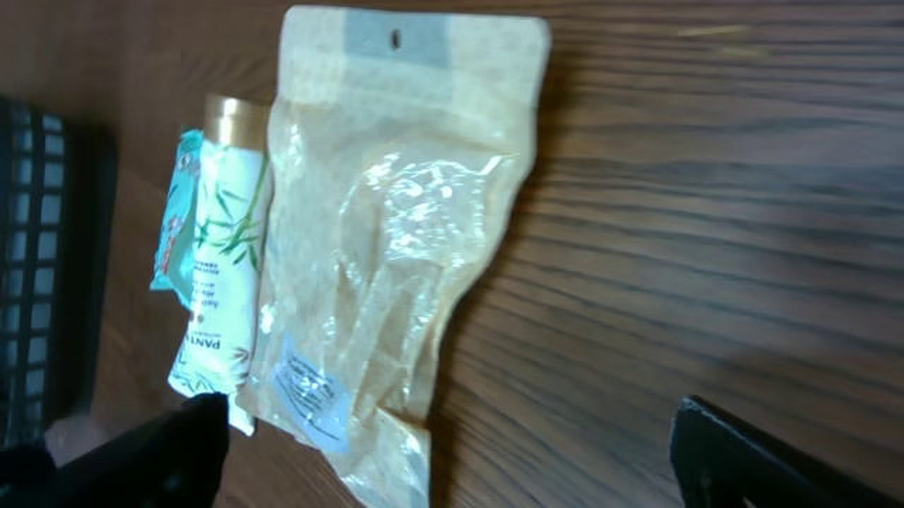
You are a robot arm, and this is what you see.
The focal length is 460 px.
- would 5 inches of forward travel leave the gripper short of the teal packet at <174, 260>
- Yes
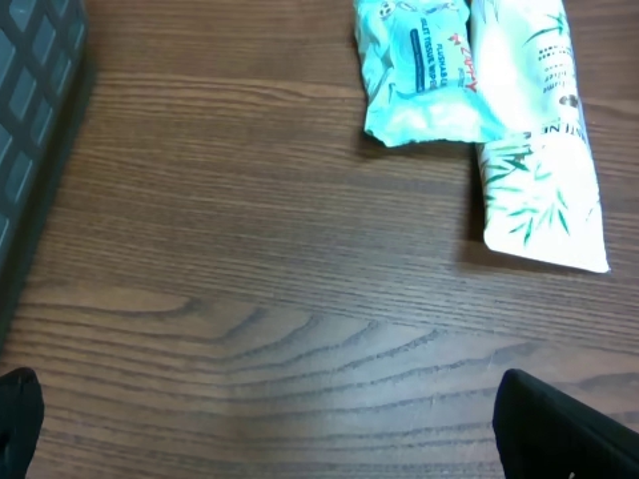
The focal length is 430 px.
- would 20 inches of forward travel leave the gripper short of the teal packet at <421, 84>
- No
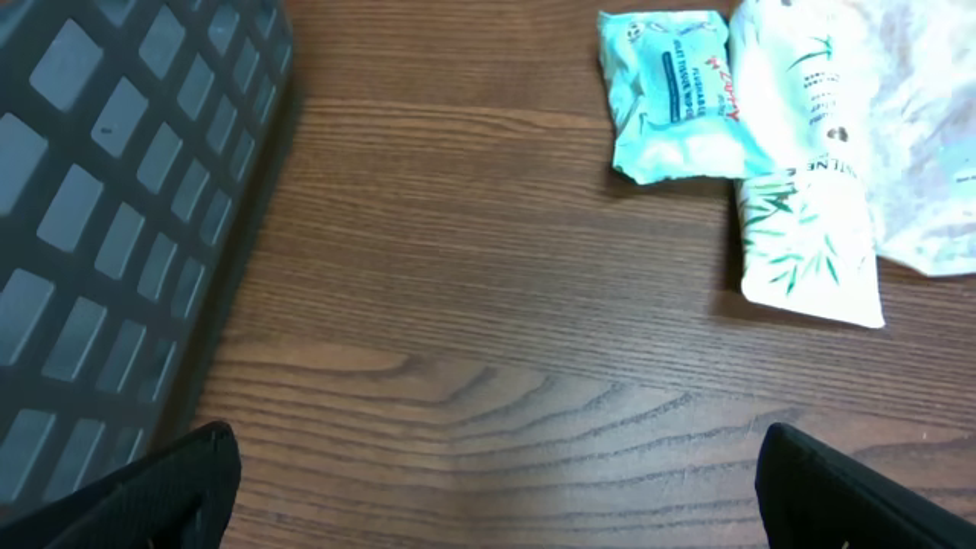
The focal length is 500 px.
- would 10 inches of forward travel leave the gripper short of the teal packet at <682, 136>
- No
